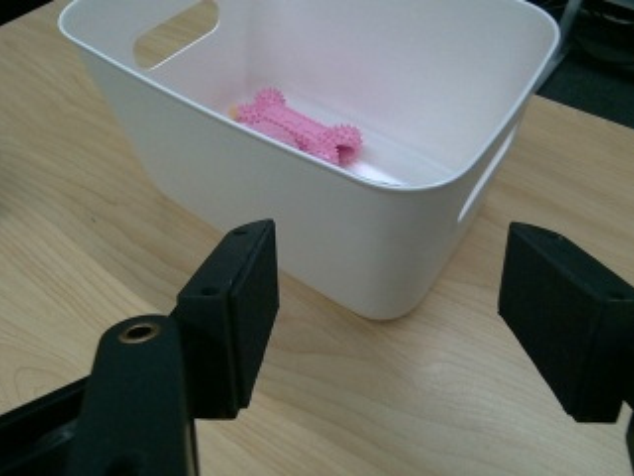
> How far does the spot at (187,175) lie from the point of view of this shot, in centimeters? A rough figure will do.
28 centimeters
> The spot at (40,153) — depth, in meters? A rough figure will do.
0.41 meters
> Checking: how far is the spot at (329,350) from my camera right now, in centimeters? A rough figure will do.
29 centimeters
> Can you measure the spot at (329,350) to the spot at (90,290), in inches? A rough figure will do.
7 inches
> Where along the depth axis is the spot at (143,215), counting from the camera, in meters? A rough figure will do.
0.36 meters
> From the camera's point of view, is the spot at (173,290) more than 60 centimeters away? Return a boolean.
false
